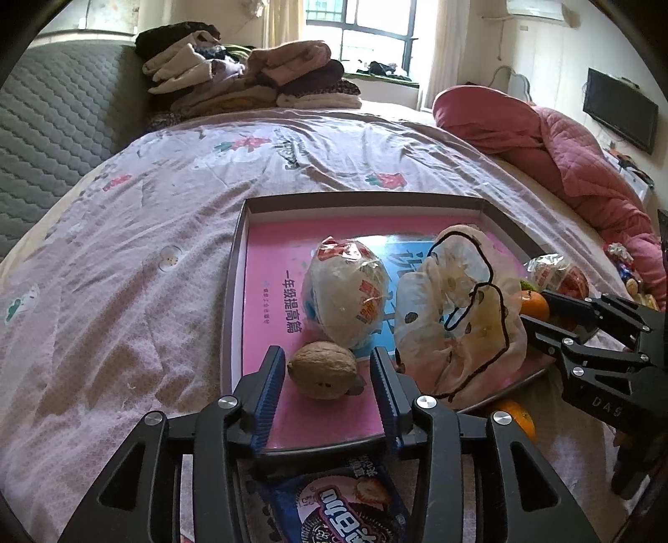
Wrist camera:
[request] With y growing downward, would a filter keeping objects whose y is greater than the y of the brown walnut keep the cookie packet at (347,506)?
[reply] Yes
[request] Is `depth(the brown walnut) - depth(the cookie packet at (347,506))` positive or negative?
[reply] Positive
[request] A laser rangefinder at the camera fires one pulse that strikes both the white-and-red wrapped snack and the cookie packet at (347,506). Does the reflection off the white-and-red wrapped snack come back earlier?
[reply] No
